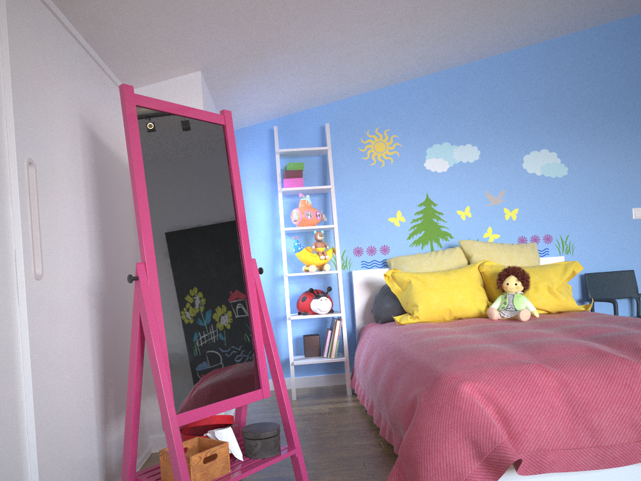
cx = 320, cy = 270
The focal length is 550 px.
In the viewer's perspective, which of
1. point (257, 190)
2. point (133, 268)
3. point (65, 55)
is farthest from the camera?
point (257, 190)

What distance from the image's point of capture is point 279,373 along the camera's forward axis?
213cm

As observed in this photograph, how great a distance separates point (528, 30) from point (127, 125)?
299 cm

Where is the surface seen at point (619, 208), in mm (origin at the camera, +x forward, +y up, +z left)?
(4123, 462, -2223)

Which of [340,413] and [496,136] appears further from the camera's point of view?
[496,136]

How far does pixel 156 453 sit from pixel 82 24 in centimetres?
189

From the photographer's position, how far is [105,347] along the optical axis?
2.14 meters

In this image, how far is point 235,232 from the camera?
214 centimetres

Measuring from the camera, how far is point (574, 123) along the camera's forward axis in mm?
4104

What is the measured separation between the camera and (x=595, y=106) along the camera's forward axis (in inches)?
162

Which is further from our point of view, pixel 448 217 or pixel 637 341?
pixel 448 217

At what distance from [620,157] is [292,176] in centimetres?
246

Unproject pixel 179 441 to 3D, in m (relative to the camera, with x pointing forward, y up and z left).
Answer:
(1.71, -0.53, 0.44)

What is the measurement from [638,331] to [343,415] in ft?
5.07

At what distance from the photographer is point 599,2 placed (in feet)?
11.7

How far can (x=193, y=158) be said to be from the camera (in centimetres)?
203

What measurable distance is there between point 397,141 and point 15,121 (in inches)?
114

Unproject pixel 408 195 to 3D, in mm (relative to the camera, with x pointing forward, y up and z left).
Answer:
(4015, 550, -637)

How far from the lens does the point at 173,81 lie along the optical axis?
271cm

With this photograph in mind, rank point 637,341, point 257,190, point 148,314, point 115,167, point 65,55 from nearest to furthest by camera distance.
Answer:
point 148,314
point 65,55
point 637,341
point 115,167
point 257,190

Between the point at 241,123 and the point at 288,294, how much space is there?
1224 mm

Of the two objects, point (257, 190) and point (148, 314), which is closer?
point (148, 314)

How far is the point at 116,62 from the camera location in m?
2.37
